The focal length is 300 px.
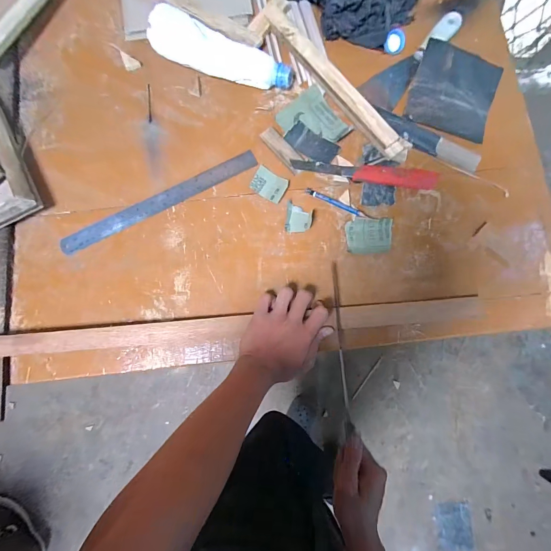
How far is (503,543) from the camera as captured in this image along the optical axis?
3.600ft

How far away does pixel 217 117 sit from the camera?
49.2 centimetres

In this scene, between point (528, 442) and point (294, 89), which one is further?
point (528, 442)

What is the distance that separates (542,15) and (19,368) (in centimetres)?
189.0

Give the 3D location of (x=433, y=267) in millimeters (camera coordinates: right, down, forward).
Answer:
(236, -13, 454)

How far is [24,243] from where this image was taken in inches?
18.26

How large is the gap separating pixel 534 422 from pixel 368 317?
1.220 meters

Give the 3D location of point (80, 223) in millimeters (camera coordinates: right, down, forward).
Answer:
(-303, -81, 472)

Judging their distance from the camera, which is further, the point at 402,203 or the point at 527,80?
the point at 527,80

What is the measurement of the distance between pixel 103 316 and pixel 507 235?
61.2cm

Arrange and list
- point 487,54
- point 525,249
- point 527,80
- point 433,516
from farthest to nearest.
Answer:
point 527,80
point 433,516
point 487,54
point 525,249

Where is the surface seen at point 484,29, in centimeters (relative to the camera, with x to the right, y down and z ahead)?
(35.8, -42.1, 52.1)

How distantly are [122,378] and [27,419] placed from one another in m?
0.400

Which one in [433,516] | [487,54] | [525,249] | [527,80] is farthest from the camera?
[527,80]

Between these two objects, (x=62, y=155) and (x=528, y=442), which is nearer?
(x=62, y=155)

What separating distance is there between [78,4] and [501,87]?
2.378 feet

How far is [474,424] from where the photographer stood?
117.6 cm

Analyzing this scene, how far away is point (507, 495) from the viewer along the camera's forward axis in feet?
3.707

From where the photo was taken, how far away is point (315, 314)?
402 mm

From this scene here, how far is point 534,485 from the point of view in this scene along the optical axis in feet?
3.669

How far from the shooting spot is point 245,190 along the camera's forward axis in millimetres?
475

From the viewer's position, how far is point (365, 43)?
50.5 centimetres

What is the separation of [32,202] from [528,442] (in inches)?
65.58
